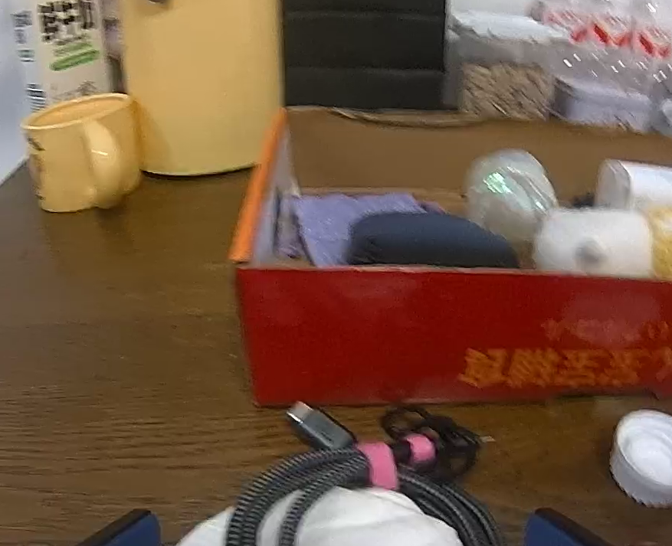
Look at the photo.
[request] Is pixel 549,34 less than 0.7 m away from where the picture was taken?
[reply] Yep
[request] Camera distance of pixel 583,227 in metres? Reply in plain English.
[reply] Approximately 0.286 m.
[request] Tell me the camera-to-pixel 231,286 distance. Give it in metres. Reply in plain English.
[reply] Around 0.326 m.
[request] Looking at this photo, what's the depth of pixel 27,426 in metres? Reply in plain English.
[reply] Pixel 27,426 sits about 0.230 m away.
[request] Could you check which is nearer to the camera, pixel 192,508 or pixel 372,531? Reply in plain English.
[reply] That's pixel 372,531.
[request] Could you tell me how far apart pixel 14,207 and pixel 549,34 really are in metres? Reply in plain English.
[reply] The distance is about 0.530 m.
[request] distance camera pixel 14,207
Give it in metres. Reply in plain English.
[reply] Somewhere near 0.453 m.
